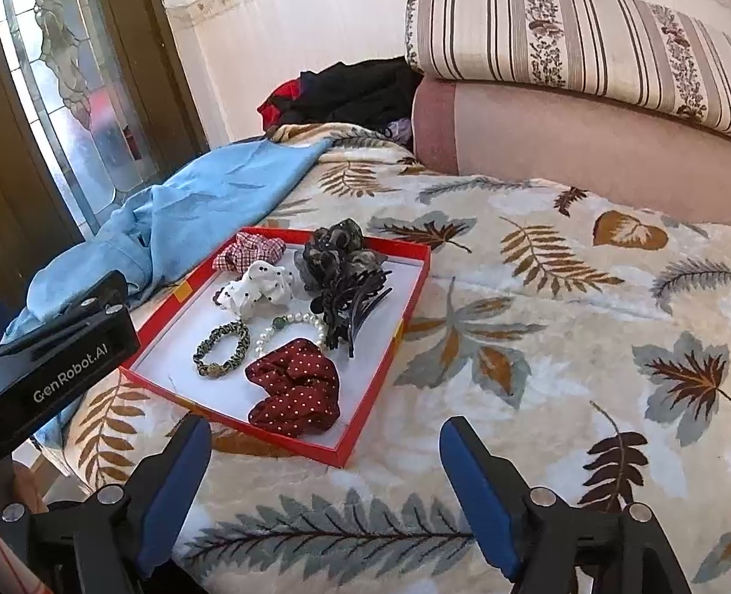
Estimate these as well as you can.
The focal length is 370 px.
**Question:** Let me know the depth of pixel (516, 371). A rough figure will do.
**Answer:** Roughly 31 cm

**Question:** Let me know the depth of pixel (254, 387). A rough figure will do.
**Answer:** Roughly 31 cm

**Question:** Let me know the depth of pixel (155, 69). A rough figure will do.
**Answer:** Roughly 94 cm

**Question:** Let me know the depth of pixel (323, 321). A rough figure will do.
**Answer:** Roughly 36 cm

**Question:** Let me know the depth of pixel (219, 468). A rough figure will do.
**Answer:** Roughly 25 cm

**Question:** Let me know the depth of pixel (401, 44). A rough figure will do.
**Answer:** Roughly 82 cm

